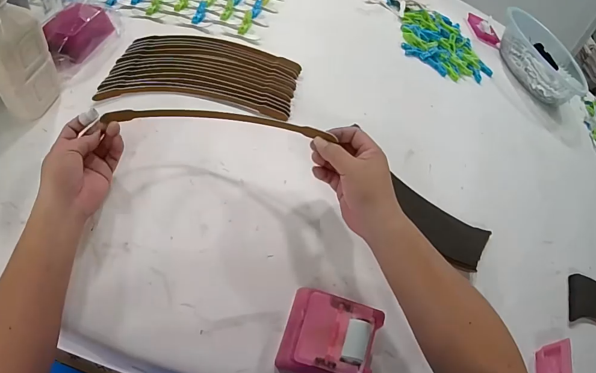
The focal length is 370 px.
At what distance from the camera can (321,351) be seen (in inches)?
15.08

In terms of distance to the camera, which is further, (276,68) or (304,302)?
(276,68)

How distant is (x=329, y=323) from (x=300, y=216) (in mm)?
152

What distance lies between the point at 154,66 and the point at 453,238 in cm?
54.3

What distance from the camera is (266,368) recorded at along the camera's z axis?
385 mm

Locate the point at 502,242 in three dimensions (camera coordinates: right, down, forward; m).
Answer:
(0.367, 0.088, 0.574)

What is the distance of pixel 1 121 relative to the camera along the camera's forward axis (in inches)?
16.62

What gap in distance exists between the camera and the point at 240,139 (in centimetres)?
53.3

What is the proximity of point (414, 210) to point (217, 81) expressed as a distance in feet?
1.198

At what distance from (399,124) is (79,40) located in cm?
56.1

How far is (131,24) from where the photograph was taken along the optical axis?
58.3 cm

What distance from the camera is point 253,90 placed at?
1.853ft

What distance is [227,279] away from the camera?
423mm

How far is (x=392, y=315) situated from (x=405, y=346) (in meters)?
0.046

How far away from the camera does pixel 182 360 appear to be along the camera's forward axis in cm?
36.4

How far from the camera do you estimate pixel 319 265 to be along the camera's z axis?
46.8 centimetres

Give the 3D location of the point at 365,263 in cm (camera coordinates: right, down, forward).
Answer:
(9.4, 10.1, 48.8)

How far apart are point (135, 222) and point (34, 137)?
0.210 metres

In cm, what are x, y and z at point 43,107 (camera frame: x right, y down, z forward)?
(-37.2, -12.7, 44.8)
